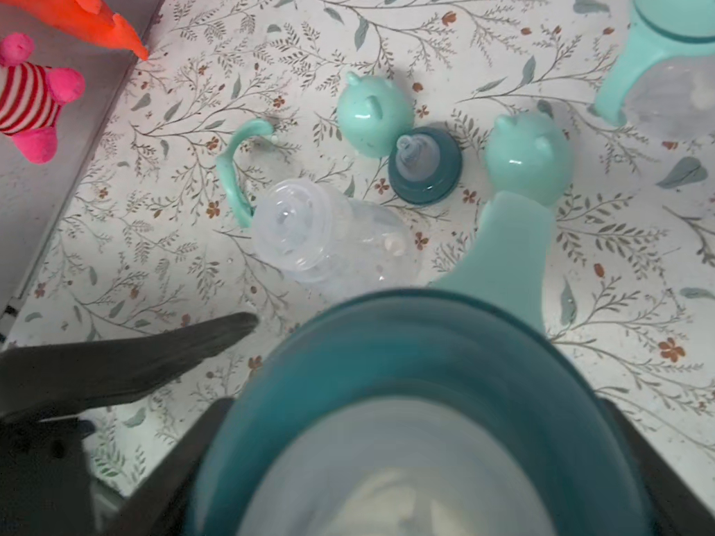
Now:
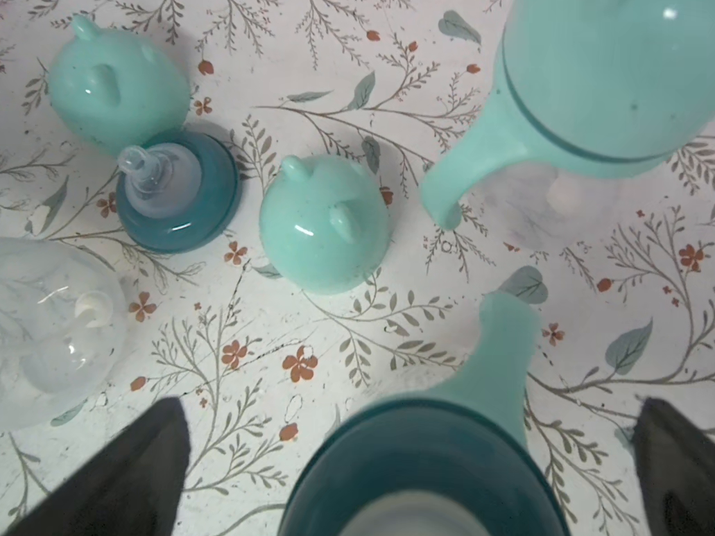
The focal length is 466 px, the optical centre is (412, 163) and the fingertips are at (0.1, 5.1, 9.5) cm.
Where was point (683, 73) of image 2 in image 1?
out of view
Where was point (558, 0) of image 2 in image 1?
out of view
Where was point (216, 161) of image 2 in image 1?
[444, 140]
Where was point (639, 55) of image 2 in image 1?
out of view
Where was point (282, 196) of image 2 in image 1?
[498, 143]
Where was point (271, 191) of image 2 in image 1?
[488, 144]
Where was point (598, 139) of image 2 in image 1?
[703, 26]
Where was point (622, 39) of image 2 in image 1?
out of view
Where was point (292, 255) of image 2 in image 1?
[513, 179]
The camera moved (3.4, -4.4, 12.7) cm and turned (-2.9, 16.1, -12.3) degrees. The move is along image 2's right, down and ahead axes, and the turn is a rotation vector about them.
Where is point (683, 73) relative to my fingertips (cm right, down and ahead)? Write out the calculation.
Same point in image 1: out of view, so can't triangulate
Depth by eye: about 10.3 cm
Right of the camera = (x - centre x) * depth / focal length = (683 - 412) * 10.3 / 466 = 6.0 cm
Down from the camera = (y - centre y) * depth / focal length = (73 - 163) * 10.3 / 466 = -2.0 cm
From the fingertips = (right, down, depth) - fingertips = (6.0, -2.0, 10.3) - (0.1, 5.1, 9.5) = (5.9, -7.1, 0.8) cm
Between the fingers? no
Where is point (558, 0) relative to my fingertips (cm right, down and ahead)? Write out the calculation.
Same point in image 1: out of view, so can't triangulate
Depth by eye: about 11.7 cm
Right of the camera: about 3.7 cm
Down from the camera: about -3.8 cm
From the fingertips = (right, down, depth) - fingertips = (3.7, -3.8, 11.7) - (0.1, 5.1, 9.5) = (3.6, -8.9, 2.2) cm
Between the fingers? no
